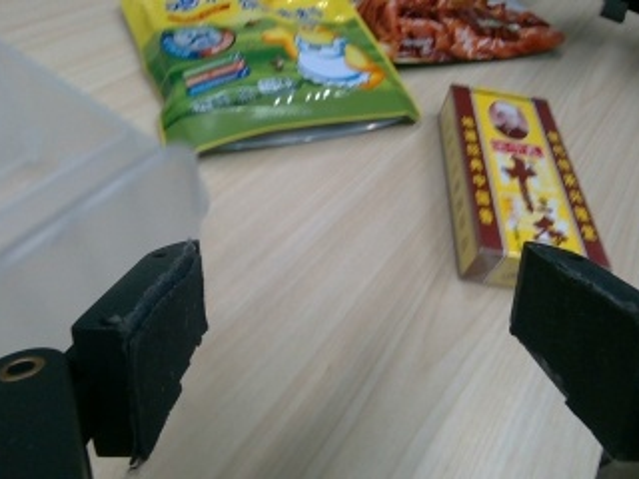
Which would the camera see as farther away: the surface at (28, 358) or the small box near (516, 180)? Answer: It would be the small box near (516, 180).
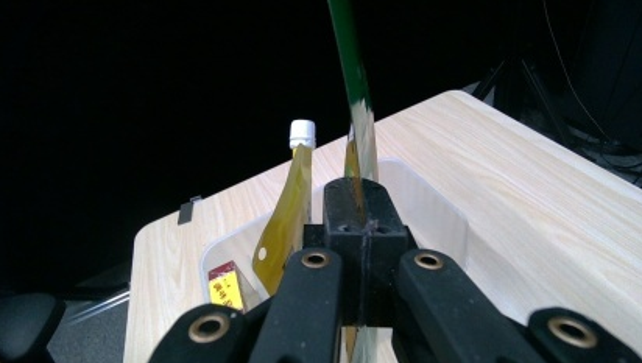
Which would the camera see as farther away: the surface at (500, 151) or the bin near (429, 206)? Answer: It would be the surface at (500, 151).
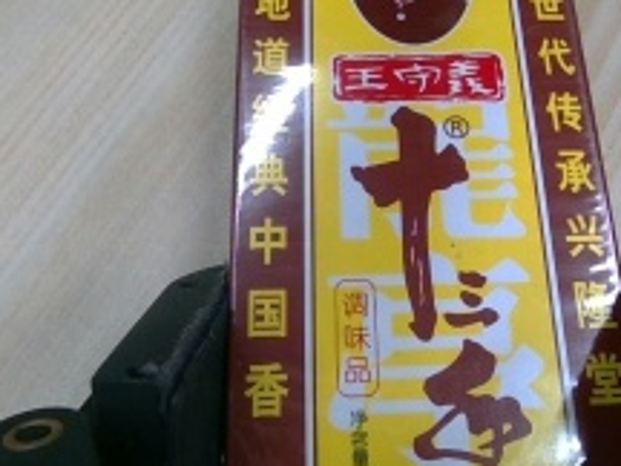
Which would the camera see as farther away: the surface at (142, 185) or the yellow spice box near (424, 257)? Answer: It would be the surface at (142, 185).
